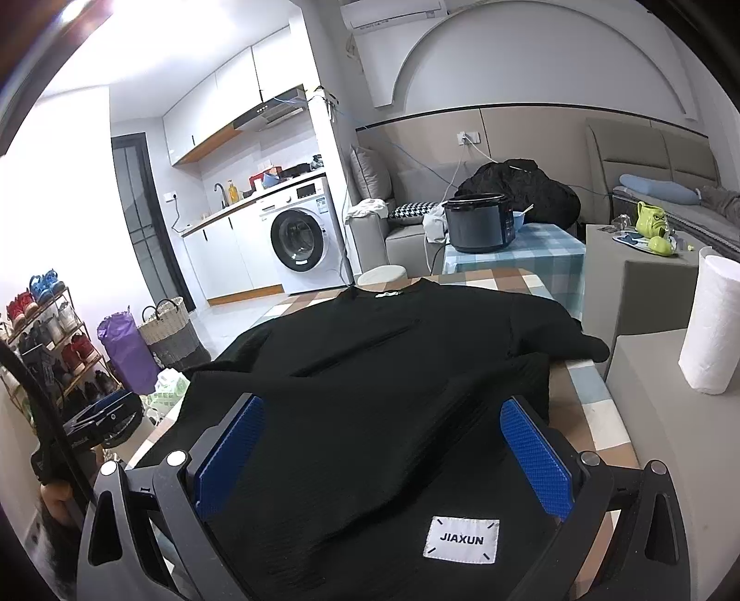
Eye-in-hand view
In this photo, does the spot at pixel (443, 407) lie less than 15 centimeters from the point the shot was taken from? no
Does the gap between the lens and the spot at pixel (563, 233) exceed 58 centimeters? yes
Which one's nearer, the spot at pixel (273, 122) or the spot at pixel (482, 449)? spot at pixel (482, 449)
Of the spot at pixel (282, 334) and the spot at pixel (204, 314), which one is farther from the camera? spot at pixel (204, 314)
